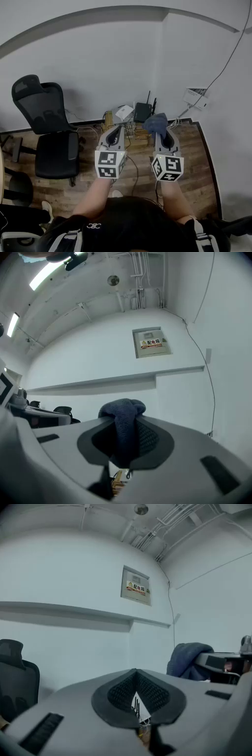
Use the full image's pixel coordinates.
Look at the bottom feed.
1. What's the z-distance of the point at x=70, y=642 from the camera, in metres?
About 0.684 m
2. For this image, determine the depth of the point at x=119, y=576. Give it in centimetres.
About 90.2 cm
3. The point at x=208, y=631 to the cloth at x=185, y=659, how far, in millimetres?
About 1219 mm
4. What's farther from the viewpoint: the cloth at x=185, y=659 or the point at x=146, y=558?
The point at x=146, y=558
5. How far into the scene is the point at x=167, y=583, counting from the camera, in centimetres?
About 144.3 cm
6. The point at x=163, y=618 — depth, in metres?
About 1.116 m
